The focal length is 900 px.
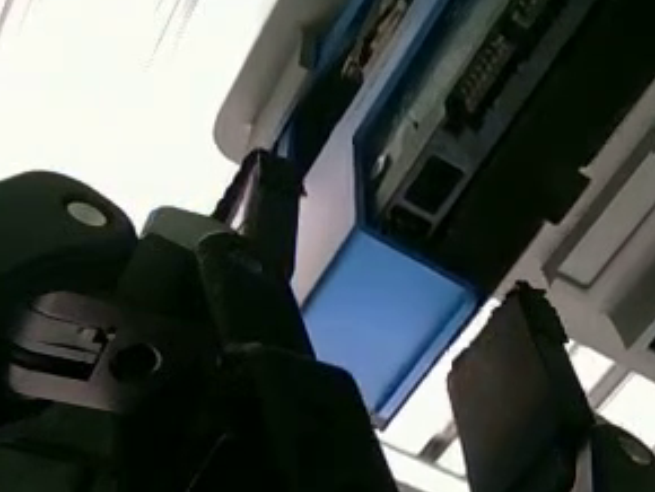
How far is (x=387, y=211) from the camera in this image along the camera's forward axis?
0.429 ft

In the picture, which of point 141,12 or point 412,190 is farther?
point 141,12

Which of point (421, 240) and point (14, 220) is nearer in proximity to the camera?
point (14, 220)

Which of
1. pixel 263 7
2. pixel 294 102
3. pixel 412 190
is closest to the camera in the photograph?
pixel 412 190

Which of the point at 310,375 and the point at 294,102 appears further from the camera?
the point at 294,102

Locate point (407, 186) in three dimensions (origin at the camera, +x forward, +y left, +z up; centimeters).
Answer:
(12.9, -1.1, 0.8)

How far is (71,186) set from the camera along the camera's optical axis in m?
0.108

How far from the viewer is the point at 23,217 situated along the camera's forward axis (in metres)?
0.098

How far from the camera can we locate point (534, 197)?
130mm

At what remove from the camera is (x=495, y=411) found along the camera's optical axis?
13.7cm

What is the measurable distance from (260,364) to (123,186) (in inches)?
8.60

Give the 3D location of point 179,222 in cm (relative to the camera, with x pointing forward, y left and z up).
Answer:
(12.3, 2.0, 0.3)

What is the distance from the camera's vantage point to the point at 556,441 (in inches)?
4.71

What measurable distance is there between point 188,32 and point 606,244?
14.7cm

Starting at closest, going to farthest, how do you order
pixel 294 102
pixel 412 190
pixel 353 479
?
pixel 353 479
pixel 412 190
pixel 294 102

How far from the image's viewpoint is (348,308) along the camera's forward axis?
0.134m

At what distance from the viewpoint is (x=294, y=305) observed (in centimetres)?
10.8

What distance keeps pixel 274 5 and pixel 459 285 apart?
0.162m

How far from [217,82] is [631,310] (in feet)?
0.505

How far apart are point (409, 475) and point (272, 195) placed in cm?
23.6

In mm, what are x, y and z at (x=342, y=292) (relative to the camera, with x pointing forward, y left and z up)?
(133, -2, -7)

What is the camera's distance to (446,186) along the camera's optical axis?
0.129 m

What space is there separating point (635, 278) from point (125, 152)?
0.173 metres
